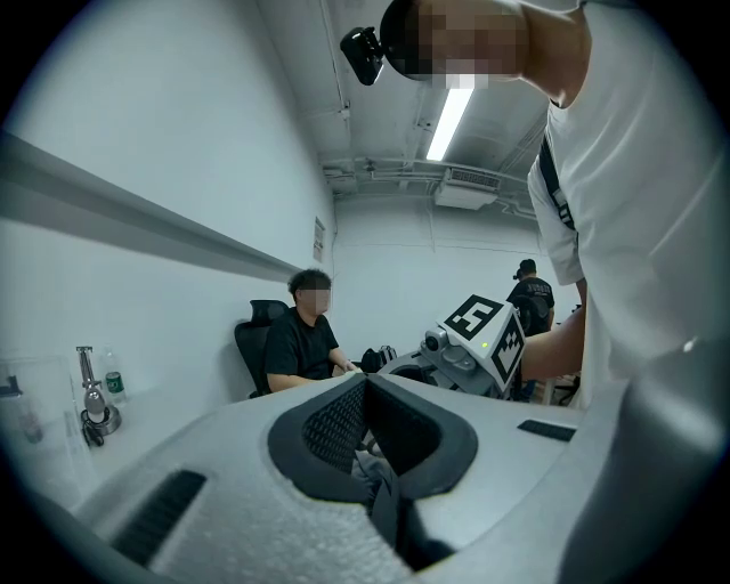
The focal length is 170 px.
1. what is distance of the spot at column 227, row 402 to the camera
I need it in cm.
It's roughly 78 cm from the lens.
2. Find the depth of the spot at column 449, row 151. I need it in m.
Depth: 1.73 m.
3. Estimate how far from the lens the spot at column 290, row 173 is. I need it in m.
1.28 m, roughly.
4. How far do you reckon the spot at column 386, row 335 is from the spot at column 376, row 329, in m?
Just about 0.17 m.
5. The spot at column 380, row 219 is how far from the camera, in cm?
Estimated at 256 cm.
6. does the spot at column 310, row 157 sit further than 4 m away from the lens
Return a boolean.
False
